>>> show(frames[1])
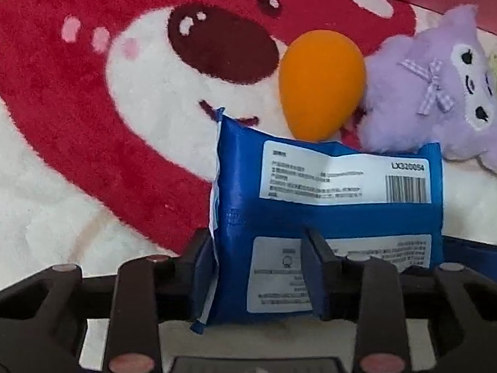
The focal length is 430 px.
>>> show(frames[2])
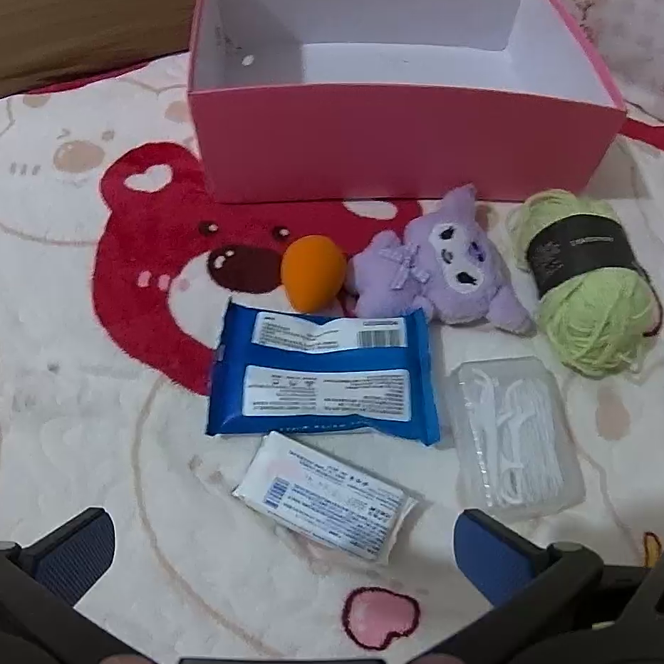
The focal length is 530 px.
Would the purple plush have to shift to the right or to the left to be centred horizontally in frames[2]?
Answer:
left
